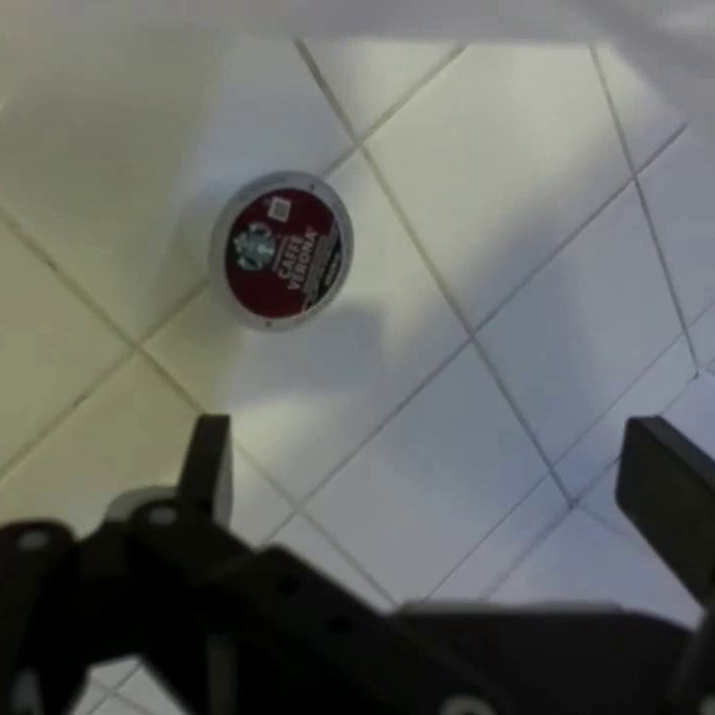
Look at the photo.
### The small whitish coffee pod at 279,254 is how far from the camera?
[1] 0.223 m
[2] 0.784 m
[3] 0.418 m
1

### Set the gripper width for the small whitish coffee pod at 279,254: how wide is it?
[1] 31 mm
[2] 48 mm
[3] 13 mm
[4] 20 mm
2

